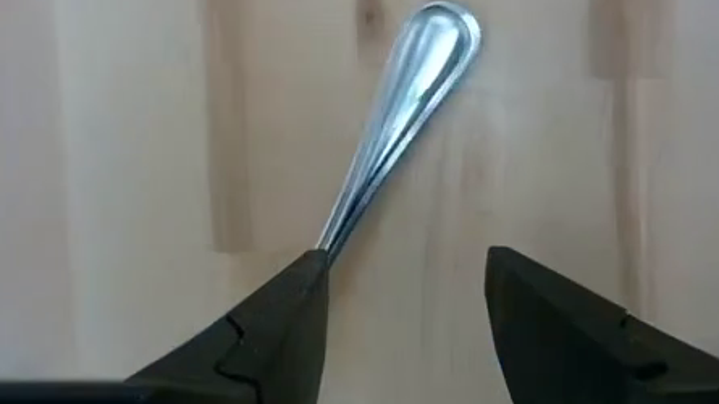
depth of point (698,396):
1.9 inches
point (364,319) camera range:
6.1 inches
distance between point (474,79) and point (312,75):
1.8 inches
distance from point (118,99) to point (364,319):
3.8 inches
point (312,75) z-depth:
5.9 inches
